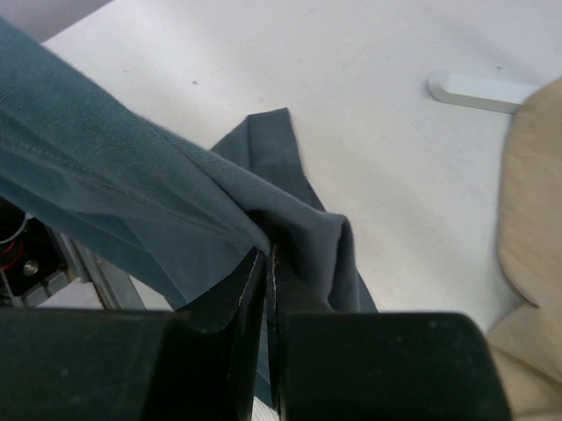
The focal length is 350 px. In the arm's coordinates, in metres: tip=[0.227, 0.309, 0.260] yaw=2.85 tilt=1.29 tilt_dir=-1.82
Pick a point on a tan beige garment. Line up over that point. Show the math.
Tan beige garment: pixel (525, 342)
Going straight down, the gripper lands at: (266, 253)
Offset right in the picture ~ 0.199 m
Offset up in the picture ~ -0.028 m
Picture right, in the arm's axes = (cos(yaw), sin(yaw)) = (cos(2.85), sin(2.85)) = (-0.958, 0.287)
Picture up, in the arm's axes = (-sin(yaw), cos(yaw)) = (-0.287, -0.958)
Move = offset right * picture right + offset up * picture up = 0.199 * (-0.958, 0.287) + (-0.028) * (-0.287, -0.958) = (-0.183, 0.084) m
Target = tip + move = (0.227, 0.309) + (-0.183, 0.084) = (0.044, 0.393) m
Distance to move = sqrt((-0.183)**2 + 0.084**2) = 0.201 m
Lined up before moving (within 0.02 m)? 0.201 >= 0.02, so no
